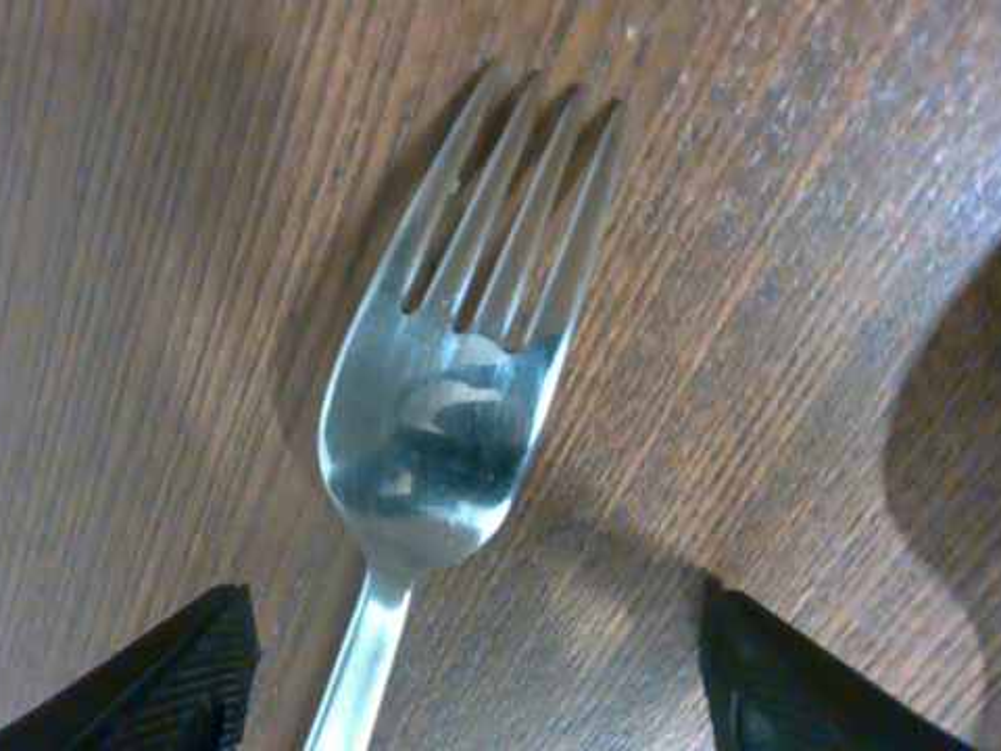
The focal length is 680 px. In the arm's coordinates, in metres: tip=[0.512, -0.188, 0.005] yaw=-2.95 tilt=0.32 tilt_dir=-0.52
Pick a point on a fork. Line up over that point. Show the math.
Fork: pixel (438, 397)
Going straight down, the gripper lands at: (486, 584)
Offset right in the image ≈ -0.006 m
Offset up in the image ≈ 0.030 m
Image right, in the arm's axes = (cos(yaw), sin(yaw)) = (cos(-2.95), sin(-2.95)) = (-0.982, -0.190)
Image up, in the arm's axes = (-sin(yaw), cos(yaw)) = (0.190, -0.982)
Move = offset right × image right + offset up × image up = -0.006 × (-0.982, -0.190) + 0.030 × (0.190, -0.982) = (0.012, -0.028) m
New position = tip + move = (0.512, -0.188) + (0.012, -0.028) = (0.524, -0.216) m
Length of the move = √(0.012² + (-0.028)²) = 0.030 m
Lined up before moving (within 0.02 m)? 0.030 ≥ 0.02, so no
